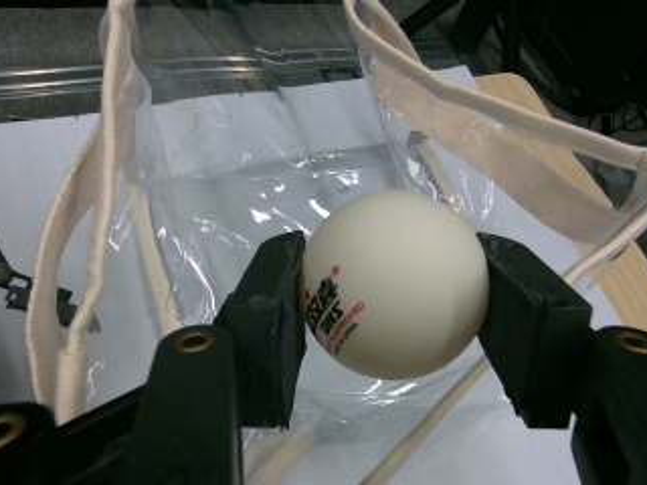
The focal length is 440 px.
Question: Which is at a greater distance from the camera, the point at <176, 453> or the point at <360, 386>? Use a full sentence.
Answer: Between the point at <176, 453> and the point at <360, 386>, the one lying at greater depth is the point at <360, 386>.

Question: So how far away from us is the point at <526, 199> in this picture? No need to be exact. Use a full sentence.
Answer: The distance between the lens and the point at <526, 199> is 224 mm.

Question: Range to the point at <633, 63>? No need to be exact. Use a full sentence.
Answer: The estimated depth of the point at <633, 63> from the camera is 1239 mm.

